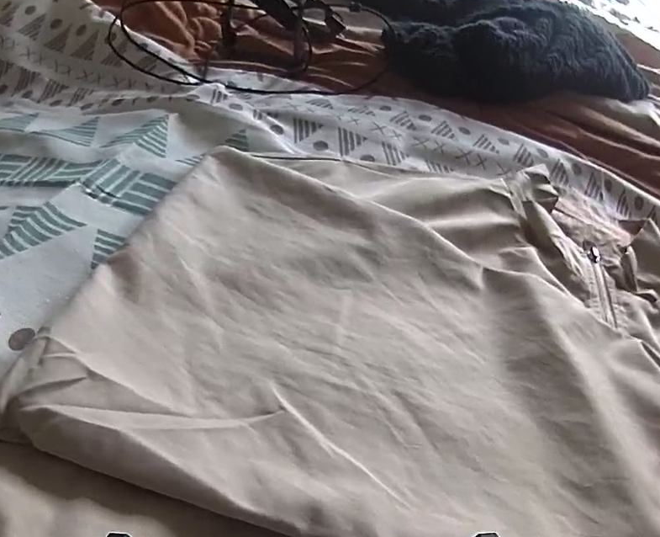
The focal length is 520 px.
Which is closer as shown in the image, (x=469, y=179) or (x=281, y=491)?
(x=281, y=491)

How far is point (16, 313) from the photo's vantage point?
0.802ft

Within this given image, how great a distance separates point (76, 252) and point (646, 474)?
352 mm

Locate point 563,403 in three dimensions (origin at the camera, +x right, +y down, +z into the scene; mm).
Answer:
(130, 68, 256)

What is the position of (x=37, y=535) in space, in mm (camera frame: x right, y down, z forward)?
(-108, 92, 146)

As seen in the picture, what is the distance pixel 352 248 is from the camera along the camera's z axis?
0.332m

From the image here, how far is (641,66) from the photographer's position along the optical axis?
960 mm

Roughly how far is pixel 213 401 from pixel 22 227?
0.187 m

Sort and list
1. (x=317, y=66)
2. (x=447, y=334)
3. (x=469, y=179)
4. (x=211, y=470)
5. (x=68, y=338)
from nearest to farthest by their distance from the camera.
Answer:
(x=211, y=470) < (x=68, y=338) < (x=447, y=334) < (x=469, y=179) < (x=317, y=66)

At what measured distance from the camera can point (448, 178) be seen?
43.7 cm

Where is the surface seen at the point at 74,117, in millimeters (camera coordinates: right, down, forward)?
(-254, -170, 470)

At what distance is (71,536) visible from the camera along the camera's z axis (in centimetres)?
15.0

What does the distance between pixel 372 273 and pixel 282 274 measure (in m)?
0.059

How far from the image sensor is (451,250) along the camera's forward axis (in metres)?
0.354

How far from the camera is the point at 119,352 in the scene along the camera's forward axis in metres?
0.225

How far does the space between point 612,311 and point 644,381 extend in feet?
0.278

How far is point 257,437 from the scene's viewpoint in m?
0.207

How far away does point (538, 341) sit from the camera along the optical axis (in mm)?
293

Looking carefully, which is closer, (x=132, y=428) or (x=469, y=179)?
(x=132, y=428)

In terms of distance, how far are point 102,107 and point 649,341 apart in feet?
1.774

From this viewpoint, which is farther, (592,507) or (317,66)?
(317,66)

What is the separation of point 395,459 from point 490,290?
0.163 m

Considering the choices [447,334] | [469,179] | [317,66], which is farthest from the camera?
[317,66]
